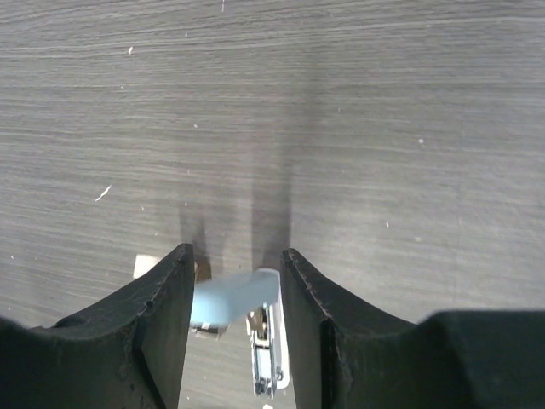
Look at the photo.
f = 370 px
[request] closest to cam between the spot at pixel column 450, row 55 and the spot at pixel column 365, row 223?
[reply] the spot at pixel column 450, row 55
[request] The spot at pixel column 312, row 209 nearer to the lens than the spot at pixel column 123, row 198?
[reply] yes
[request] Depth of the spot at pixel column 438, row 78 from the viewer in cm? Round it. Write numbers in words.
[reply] twenty-two centimetres
